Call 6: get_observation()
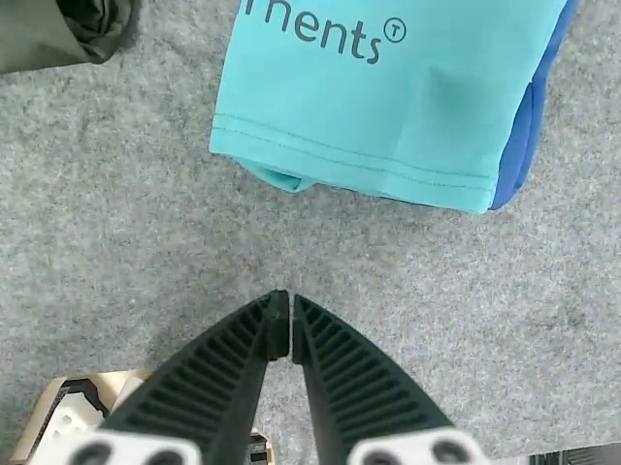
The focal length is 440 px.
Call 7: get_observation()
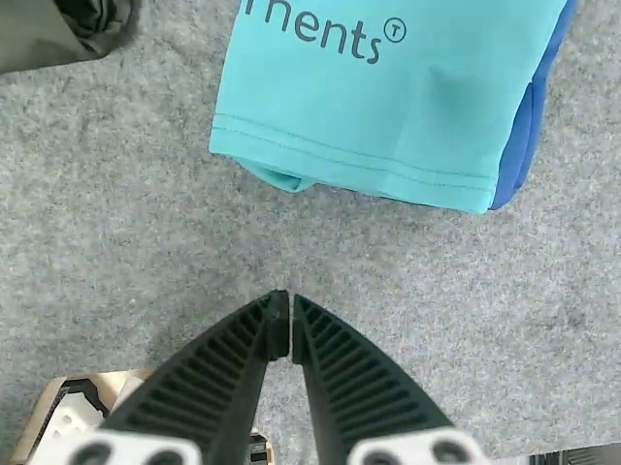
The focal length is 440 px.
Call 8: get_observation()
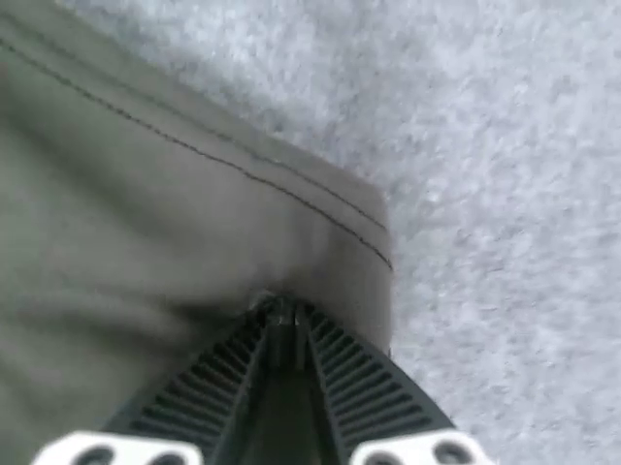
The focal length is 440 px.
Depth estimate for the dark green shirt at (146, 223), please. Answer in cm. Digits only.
13.2
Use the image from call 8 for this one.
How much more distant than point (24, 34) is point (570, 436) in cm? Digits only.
10.9
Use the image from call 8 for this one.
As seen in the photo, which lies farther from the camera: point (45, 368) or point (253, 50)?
point (253, 50)
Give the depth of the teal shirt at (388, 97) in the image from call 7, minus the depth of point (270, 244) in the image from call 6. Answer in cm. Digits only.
-4.3
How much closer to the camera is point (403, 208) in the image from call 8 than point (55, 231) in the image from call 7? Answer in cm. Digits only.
5.2
